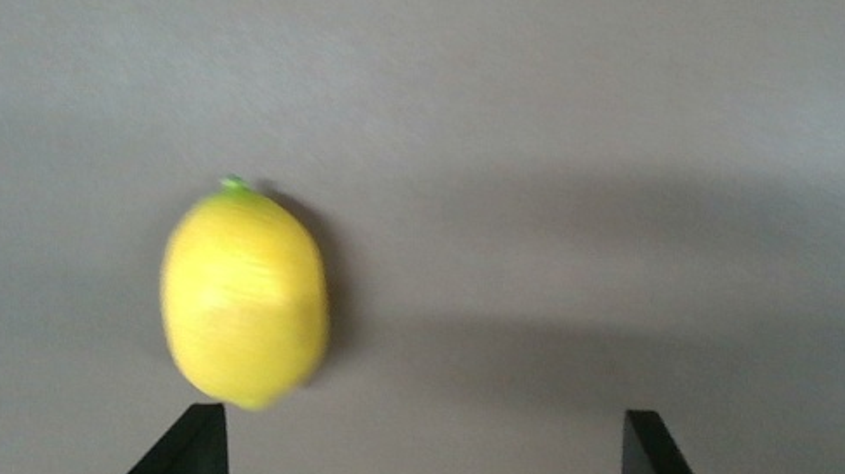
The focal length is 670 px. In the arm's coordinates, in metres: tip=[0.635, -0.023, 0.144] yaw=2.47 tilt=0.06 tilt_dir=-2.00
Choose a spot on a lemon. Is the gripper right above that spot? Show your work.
Lemon: at (243, 299)
Spot straight below the gripper: (451, 315)
Gap right in the image ≈ -0.077 m
Gap up in the image ≈ 0.018 m
Image right, in the arm's axes = (cos(yaw), sin(yaw)) = (cos(2.47), sin(2.47)) = (-0.783, 0.622)
Image up, in the arm's axes = (-sin(yaw), cos(yaw)) = (-0.622, -0.783)
Move = gap right × image right + gap up × image up = -0.077 × (-0.783, 0.622) + 0.018 × (-0.622, -0.783) = (0.049, -0.062) m
Goal = tip + move = (0.635, -0.023) + (0.049, -0.062) = (0.684, -0.085) m
Length of the move = √(0.049² + (-0.062)²) = 0.079 m
Lined up (within 0.02 m)? 0.079 ≥ 0.02, so no
